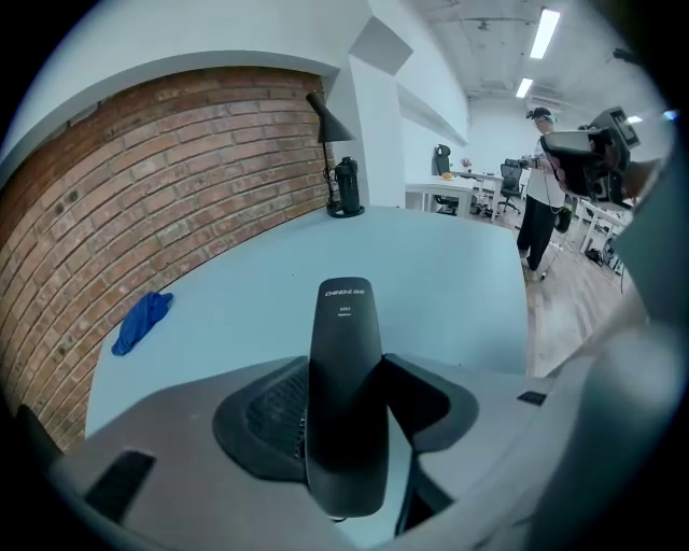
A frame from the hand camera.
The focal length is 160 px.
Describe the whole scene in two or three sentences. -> A gripper holds a slim black handset-shaped object above a pale table that stands beside a red brick wall. A crumpled blue cloth, a black desk lamp and a dark bottle-like object are on the table. In the background, a person stands in a bright room with white desks and an office chair.
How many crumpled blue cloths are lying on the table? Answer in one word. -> One
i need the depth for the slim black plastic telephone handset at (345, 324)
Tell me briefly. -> Looks like 11 centimeters.
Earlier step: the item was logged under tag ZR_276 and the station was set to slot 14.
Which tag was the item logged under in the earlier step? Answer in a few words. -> Tag ZR_276
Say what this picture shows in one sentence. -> A gripper holds a slim black handset-like object over a pale table next to a brick wall, with a person standing in the room behind.
